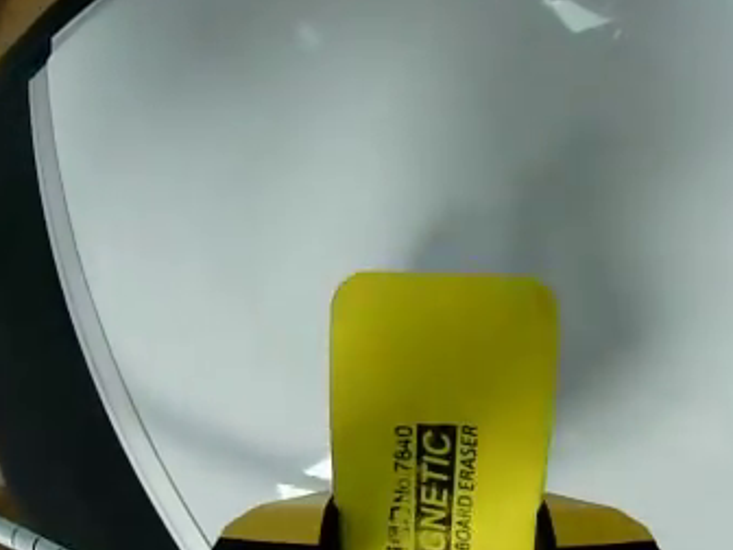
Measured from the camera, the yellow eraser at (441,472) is 8.5 cm away.
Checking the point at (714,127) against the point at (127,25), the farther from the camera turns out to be the point at (127,25).
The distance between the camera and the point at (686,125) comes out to 15.5 cm.
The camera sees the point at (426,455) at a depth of 8.6 cm.
